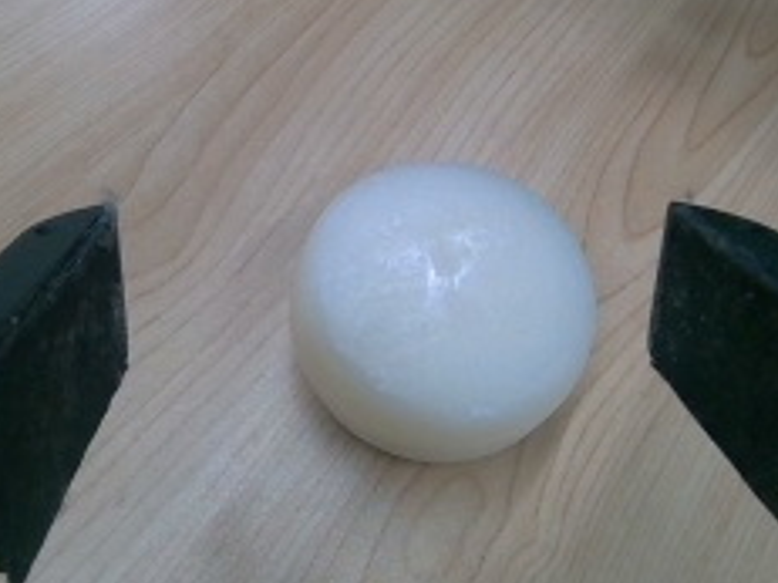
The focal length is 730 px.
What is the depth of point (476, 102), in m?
0.226
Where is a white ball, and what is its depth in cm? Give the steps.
Location: (446, 294)
Opposite edges: (294, 313), (594, 313)
Apparent size = 594 − 294 = 300 px
Real size ≈ 6.3 cm
Distance from the camera = focal length × real size / apparent size = 730 × 6.3 / 300 = 15.3 cm
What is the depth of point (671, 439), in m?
0.170
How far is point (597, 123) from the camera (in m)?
0.221
